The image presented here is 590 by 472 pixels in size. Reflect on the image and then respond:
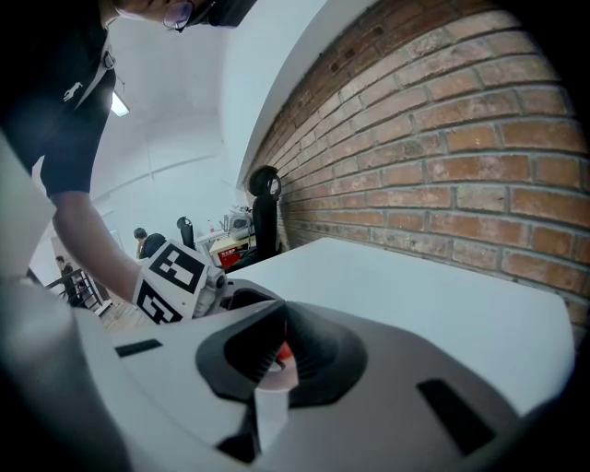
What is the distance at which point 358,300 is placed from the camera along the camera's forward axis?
24.5 centimetres

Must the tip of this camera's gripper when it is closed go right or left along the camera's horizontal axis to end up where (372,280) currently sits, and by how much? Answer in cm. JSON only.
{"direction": "right", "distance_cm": 18.8}

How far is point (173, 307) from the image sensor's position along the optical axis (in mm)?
91

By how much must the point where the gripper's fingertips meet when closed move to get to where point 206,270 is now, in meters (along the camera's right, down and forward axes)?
(-0.099, -0.008, 0.048)

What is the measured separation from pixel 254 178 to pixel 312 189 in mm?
289

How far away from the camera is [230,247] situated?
1.06 m

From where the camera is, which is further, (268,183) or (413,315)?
(268,183)

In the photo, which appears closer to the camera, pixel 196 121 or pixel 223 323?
pixel 223 323

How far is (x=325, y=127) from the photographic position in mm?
427

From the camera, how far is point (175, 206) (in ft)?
5.82

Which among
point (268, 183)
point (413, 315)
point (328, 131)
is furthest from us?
point (268, 183)

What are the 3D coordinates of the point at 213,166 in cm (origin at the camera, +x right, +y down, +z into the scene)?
(-132.2, -113.9, 201.3)

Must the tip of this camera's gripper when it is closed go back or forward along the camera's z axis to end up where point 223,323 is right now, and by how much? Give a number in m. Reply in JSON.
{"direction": "back", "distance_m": 0.035}

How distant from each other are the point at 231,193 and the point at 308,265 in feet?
7.33

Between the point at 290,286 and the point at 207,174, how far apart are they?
241.7 centimetres

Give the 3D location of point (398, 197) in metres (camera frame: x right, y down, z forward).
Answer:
(0.274, -0.096, 0.306)

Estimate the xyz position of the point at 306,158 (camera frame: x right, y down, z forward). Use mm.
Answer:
(62, -350, 589)

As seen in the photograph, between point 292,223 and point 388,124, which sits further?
point 292,223

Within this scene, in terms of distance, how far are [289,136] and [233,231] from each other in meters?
0.78

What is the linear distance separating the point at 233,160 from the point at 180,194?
1105 millimetres

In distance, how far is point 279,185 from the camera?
78.2 cm

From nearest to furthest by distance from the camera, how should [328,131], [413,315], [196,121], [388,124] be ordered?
[413,315] → [388,124] → [328,131] → [196,121]

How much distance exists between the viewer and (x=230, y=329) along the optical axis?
0.07 m

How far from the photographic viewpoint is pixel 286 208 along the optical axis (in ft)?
3.13

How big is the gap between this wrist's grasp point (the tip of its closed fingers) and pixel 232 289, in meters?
0.12

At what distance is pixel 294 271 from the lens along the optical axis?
41.0 centimetres

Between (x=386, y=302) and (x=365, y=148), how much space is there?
0.39m
